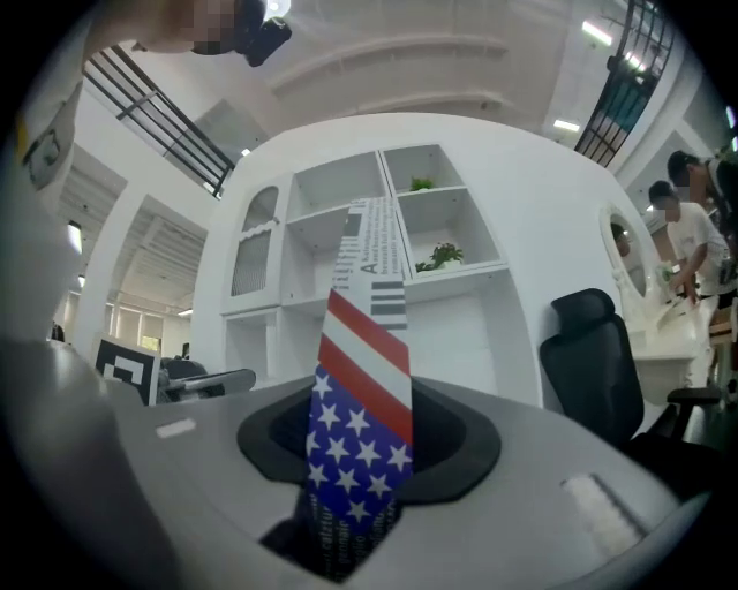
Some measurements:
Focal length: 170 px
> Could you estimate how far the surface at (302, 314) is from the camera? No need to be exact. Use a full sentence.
The surface at (302, 314) has a depth from the camera of 628 millimetres.
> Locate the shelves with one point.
(314, 240)
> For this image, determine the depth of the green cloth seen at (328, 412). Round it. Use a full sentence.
I'd need a view that shows the green cloth, and this one doesn't.
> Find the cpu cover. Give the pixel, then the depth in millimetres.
No cpu cover in view, so I can't say.
